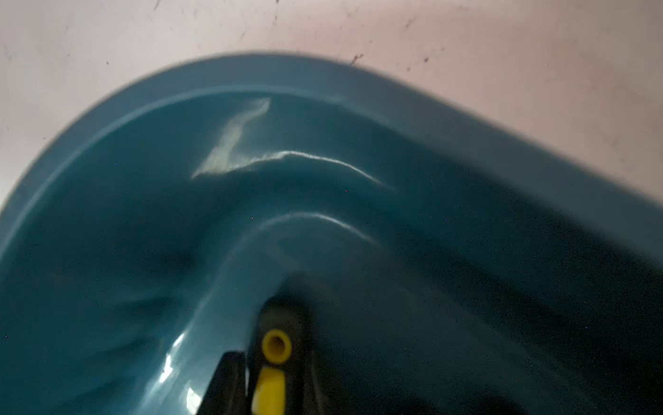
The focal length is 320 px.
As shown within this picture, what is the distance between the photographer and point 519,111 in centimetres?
10.1

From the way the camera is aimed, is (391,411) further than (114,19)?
No

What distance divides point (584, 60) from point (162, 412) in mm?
170

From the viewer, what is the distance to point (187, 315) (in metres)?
0.107

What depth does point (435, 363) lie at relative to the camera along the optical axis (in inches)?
3.97

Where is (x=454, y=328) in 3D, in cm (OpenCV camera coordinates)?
(3.5, 3.3, 10.1)

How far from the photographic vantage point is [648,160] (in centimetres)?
9.7

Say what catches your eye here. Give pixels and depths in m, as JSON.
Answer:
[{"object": "slim metal file", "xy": [269, 389], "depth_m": 0.085}]

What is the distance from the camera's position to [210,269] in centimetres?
10.7

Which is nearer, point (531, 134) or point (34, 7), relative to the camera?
point (531, 134)

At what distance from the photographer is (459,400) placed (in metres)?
0.099

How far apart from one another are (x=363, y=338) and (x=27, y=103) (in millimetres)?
171

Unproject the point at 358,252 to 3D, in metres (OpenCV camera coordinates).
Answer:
(0.008, 0.013, 0.103)

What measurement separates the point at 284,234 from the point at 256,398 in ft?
0.144

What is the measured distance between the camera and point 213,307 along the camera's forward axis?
0.350 feet

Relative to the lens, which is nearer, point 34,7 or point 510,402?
point 510,402

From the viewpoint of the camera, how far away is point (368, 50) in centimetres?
10.8
